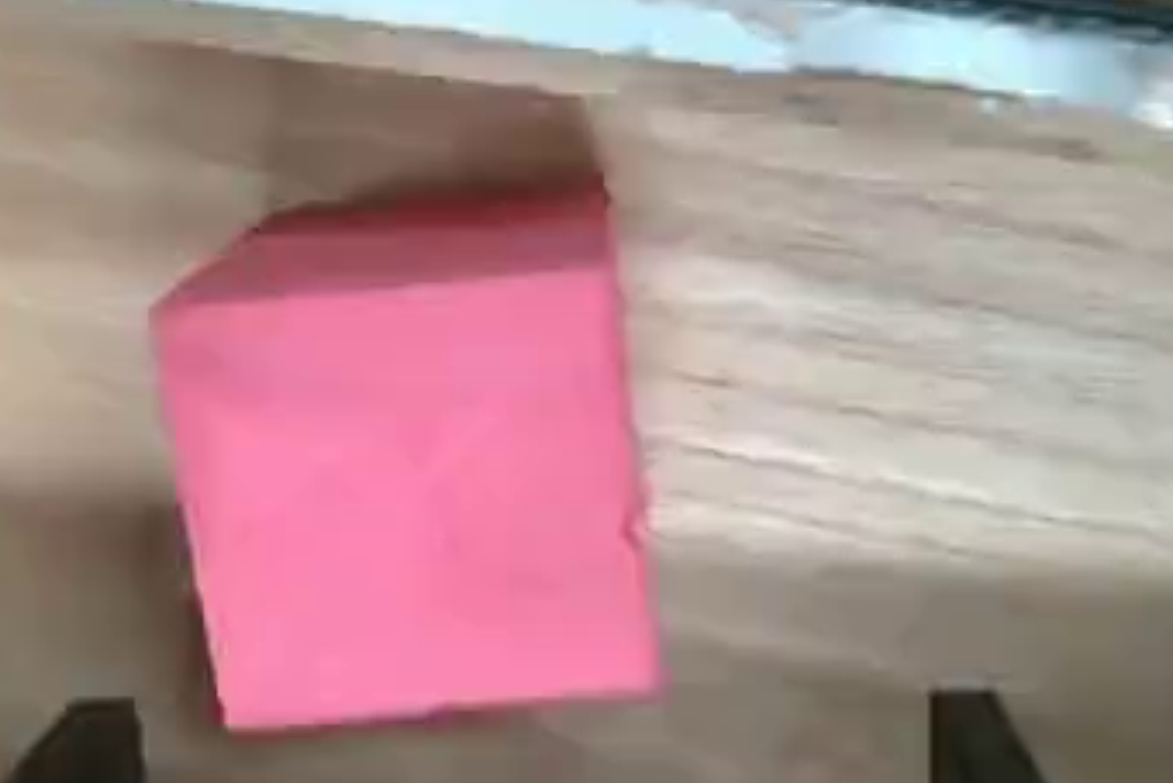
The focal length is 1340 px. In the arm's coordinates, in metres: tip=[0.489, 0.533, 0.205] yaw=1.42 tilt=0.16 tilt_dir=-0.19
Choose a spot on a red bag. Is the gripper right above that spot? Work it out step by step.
Red bag: pixel (422, 457)
Where the gripper would land: (555, 635)
Offset right in the picture ≈ -0.016 m
Offset up in the picture ≈ 0.024 m
Picture right, in the arm's axes = (cos(yaw), sin(yaw)) = (cos(1.42), sin(1.42)) = (0.150, 0.989)
Picture up, in the arm's axes = (-sin(yaw), cos(yaw)) = (-0.989, 0.150)
Move = offset right × picture right + offset up × picture up = -0.016 × (0.150, 0.989) + 0.024 × (-0.989, 0.150) = (-0.026, -0.012) m
Goal = tip + move = (0.489, 0.533) + (-0.026, -0.012) = (0.463, 0.521) m
Distance to move = √((-0.026)² + (-0.012)²) = 0.029 m
Lined up (within 0.02 m)? 0.029 ≥ 0.02, so no
